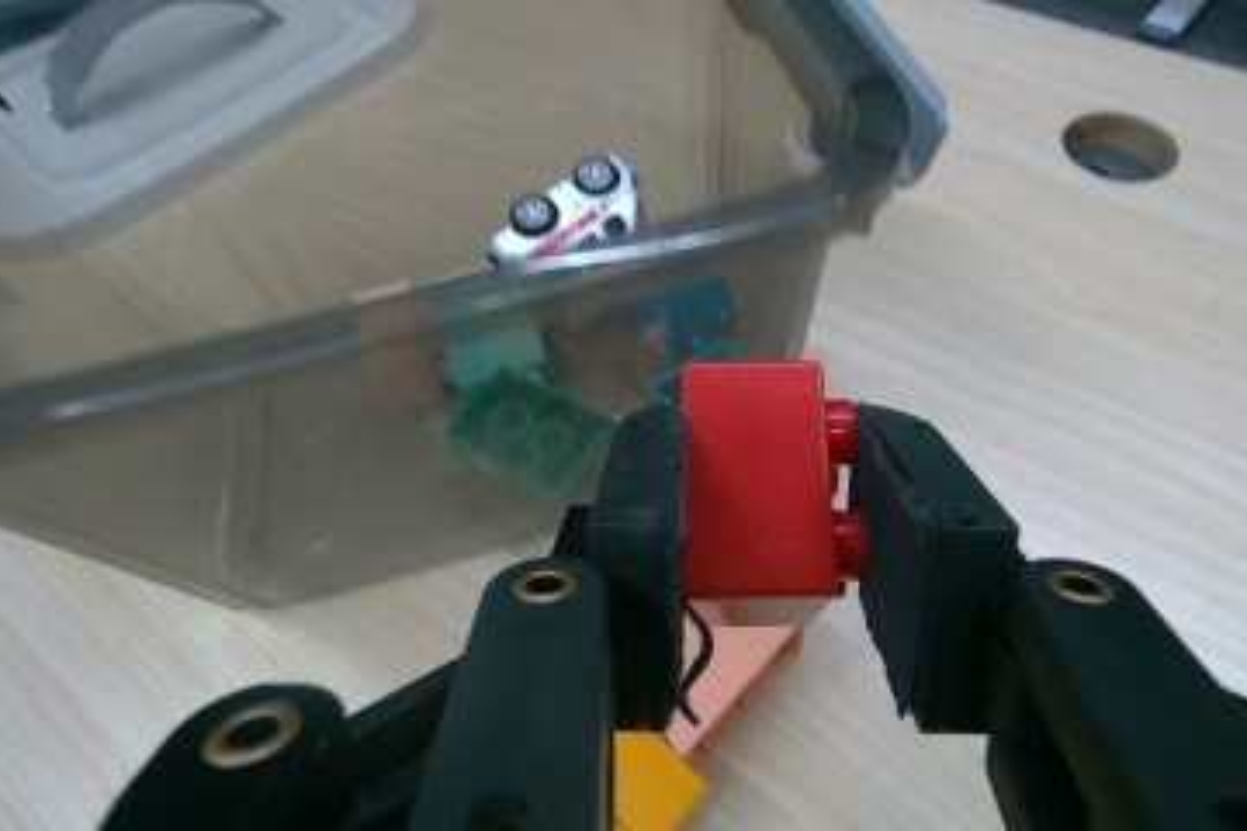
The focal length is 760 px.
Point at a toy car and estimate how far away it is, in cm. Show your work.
Position in the image: (587, 209)
Edges: (509, 222), (639, 187)
Size in pixels = √((639 - 509)² + (222 - 187)²) = 135 px
Real size ≈ 4.8 cm
Depth = focal length × real size / size in pixels = 760 × 4.8 / 135 = 27.0 cm
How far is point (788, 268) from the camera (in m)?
0.17
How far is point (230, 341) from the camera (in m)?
0.13
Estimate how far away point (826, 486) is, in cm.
9.3
